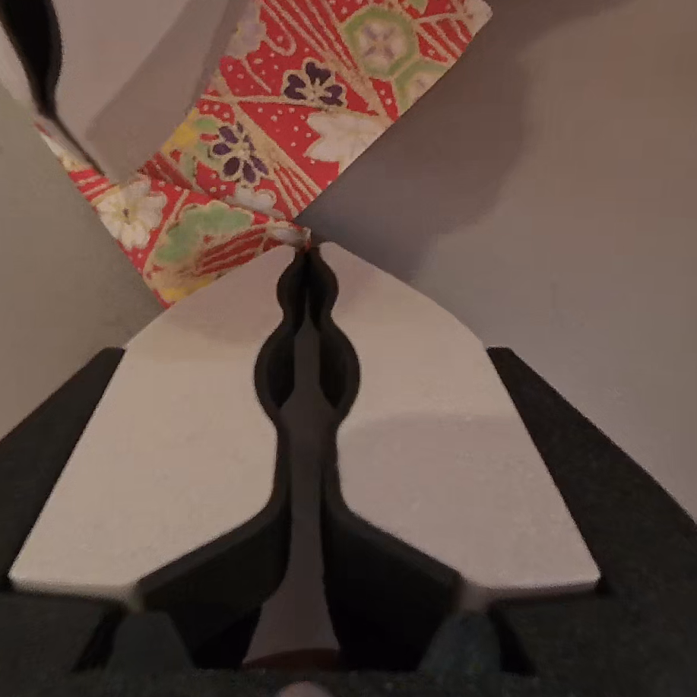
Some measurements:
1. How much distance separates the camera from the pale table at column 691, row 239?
15.2 cm
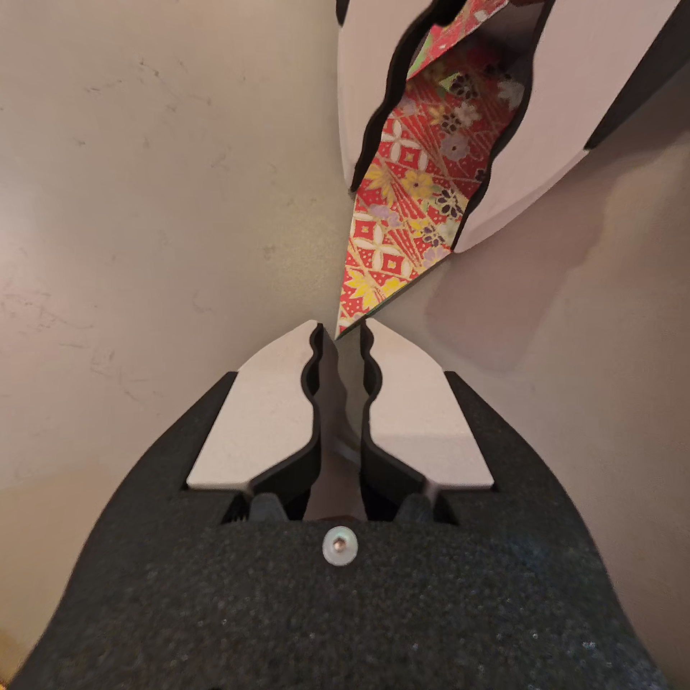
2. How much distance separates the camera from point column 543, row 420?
13.9 cm
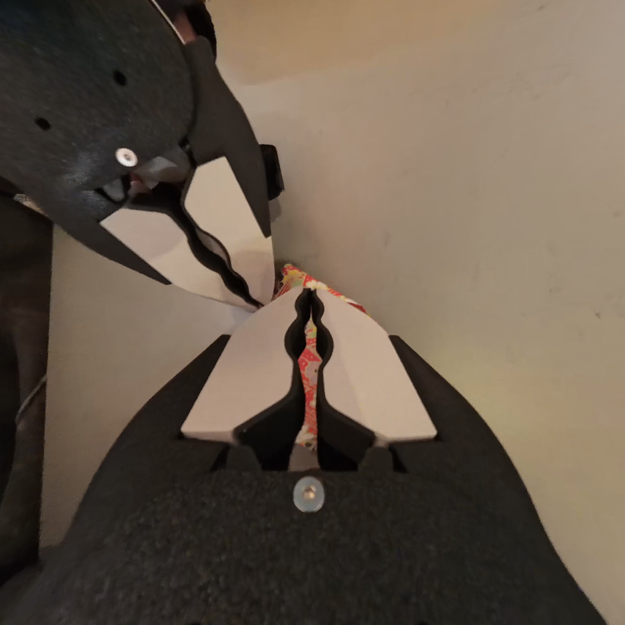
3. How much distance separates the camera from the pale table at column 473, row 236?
15.9 cm
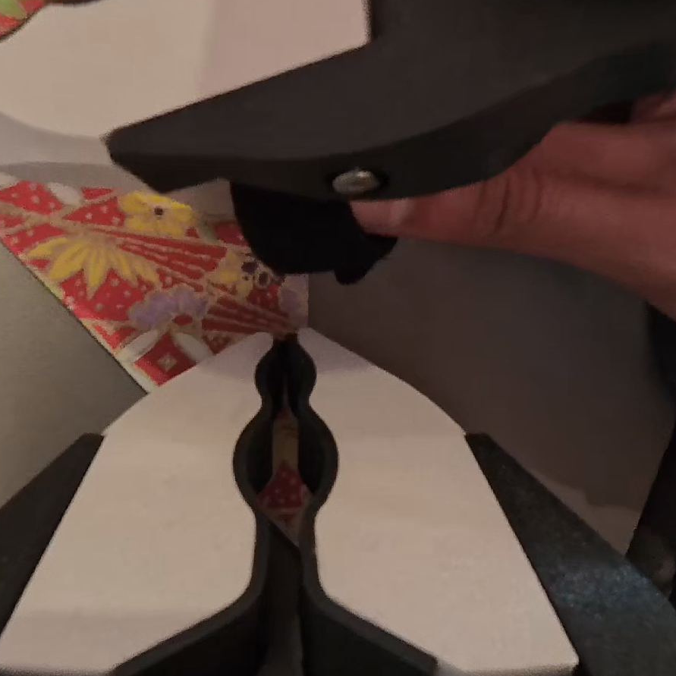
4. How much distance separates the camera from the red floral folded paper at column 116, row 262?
13.2 cm
